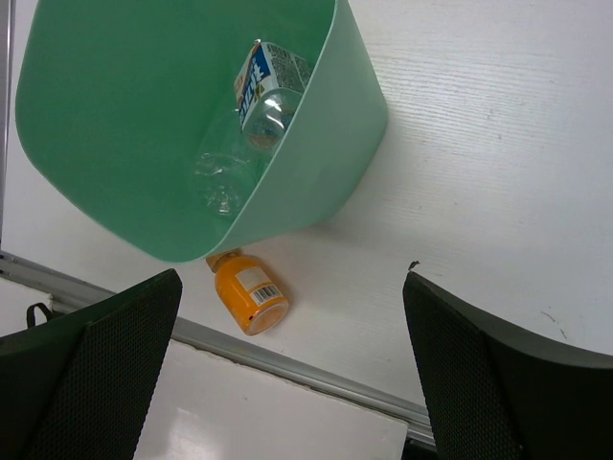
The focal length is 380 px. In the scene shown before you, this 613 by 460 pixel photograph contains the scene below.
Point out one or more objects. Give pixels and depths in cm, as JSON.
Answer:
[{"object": "bottle", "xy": [263, 91], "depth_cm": 29.7}, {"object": "bin", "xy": [326, 125], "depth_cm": 23.8}]

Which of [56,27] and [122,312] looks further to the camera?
[56,27]

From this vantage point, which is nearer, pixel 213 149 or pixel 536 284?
pixel 536 284

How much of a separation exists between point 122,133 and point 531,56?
399 mm

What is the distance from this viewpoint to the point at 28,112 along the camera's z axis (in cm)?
27.0

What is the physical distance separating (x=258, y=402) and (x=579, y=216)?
0.439 m

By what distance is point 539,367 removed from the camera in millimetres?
62

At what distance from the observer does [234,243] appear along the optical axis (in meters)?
0.228

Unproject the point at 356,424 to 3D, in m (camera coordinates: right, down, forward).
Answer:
(0.062, 0.232, 0.459)

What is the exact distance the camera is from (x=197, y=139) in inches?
16.76

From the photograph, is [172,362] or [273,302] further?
[172,362]

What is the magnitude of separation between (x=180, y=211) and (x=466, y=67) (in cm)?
32.5

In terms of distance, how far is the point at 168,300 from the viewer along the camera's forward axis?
0.451 feet

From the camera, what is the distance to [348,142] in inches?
11.99

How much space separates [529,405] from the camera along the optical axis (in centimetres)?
6.5

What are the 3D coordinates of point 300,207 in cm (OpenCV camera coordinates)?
(-0.5, -2.2, 29.4)

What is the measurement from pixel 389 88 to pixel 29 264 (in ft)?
2.252

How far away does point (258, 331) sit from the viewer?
452 mm
